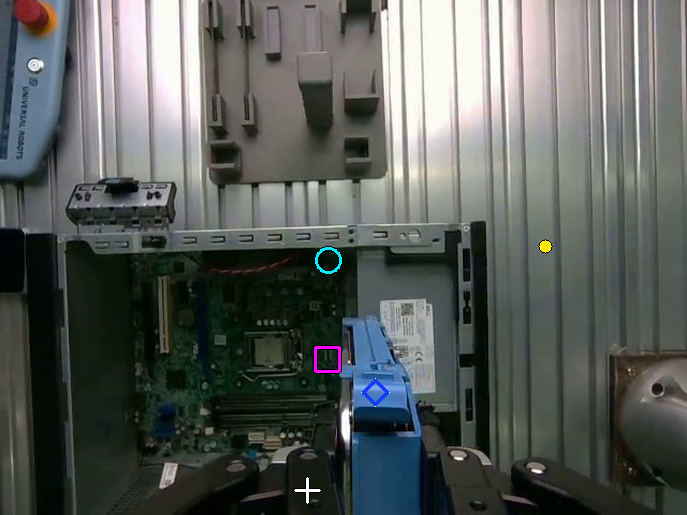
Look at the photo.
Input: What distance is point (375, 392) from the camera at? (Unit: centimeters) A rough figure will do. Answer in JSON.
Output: {"result_cm": 13}
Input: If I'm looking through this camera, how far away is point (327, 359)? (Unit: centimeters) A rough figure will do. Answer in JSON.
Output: {"result_cm": 49}
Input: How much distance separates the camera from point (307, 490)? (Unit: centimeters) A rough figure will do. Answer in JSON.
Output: {"result_cm": 9}
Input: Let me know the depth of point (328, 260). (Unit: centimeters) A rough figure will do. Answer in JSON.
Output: {"result_cm": 48}
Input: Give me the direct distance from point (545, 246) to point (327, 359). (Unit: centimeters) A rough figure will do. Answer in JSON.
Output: {"result_cm": 29}
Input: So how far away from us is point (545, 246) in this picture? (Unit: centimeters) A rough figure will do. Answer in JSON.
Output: {"result_cm": 50}
